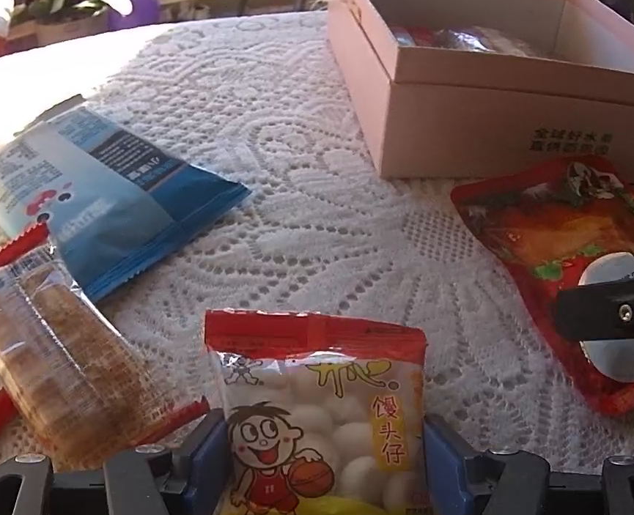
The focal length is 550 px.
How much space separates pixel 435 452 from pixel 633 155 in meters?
0.225

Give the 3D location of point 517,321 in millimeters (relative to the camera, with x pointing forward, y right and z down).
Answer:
(198, 76, 24)

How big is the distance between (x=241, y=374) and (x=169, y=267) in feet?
0.261

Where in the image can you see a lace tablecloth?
(322, 192)

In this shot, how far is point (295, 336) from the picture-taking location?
155 millimetres

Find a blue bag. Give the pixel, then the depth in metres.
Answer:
(102, 192), 0.221 metres

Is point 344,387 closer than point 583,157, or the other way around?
point 344,387

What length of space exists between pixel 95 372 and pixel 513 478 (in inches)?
4.61

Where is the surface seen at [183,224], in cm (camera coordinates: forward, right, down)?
(22.0, -5.4, -1.4)

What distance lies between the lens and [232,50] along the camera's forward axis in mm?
366

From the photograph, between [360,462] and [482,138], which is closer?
[360,462]

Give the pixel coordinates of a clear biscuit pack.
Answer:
(58, 353)

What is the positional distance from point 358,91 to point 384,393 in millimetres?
196

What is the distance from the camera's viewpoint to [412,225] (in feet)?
0.774

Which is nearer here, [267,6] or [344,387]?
[344,387]

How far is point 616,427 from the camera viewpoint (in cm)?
16.3

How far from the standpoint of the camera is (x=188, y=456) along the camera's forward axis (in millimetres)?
103

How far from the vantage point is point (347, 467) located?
0.424 feet

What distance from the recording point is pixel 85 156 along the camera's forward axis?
0.240m

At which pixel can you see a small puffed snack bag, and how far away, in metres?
[322, 434], 0.134 metres

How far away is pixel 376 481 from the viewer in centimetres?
12.7
